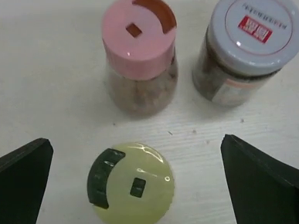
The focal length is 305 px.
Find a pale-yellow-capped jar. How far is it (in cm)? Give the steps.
Pixel: (131, 186)
Edge pixels: (87, 186), (174, 186)
Size in the image = 174 - 87 = 87 px
Actual size ~ 4.6 cm
Distance from the camera = focal length * actual size / size in the image = 305 * 4.6 / 87 = 16.1 cm
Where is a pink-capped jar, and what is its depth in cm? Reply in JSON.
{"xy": [138, 32], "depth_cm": 18.4}
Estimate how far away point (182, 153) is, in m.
0.270
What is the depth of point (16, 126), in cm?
27.8
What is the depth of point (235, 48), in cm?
19.3
